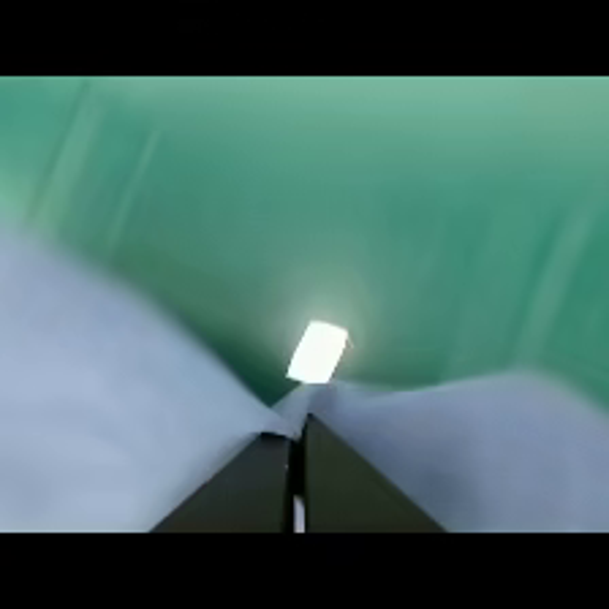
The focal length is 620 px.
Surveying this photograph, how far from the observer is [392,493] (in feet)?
0.39

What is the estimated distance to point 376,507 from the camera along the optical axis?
0.373 feet

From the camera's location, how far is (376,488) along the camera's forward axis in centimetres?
12.2

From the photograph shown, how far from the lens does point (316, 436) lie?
0.496 ft

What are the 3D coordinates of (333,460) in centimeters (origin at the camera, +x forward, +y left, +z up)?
(13.6, -1.5, -2.7)

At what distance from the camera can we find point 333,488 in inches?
4.88

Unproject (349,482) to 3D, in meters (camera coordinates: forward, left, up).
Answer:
(0.125, -0.017, -0.029)

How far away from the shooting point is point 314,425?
0.16 m

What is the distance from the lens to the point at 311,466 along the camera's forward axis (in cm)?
13.5

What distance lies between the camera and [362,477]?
128 mm

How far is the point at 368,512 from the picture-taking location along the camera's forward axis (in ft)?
0.37
